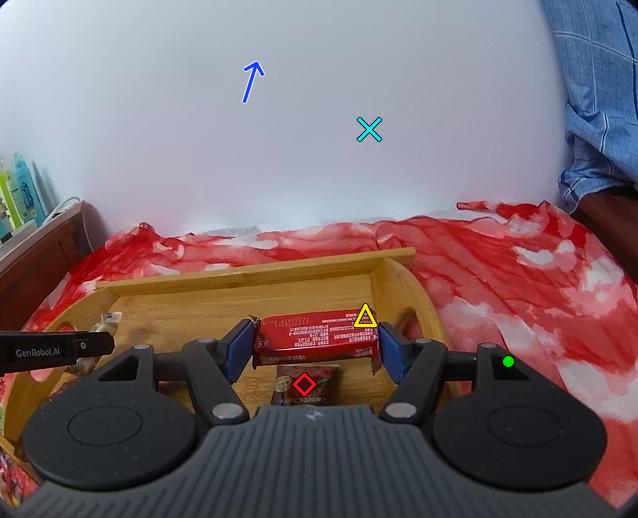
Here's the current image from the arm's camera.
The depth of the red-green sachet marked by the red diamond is 0.159 metres.
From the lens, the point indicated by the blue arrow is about 0.369 metres away.
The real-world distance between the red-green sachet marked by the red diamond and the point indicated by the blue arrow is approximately 0.420 metres.
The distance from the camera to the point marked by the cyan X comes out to 0.400 metres.
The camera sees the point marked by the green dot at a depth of 0.071 metres.
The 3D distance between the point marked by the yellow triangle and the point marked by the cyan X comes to 0.339 metres.
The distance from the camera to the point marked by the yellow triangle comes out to 0.139 metres.
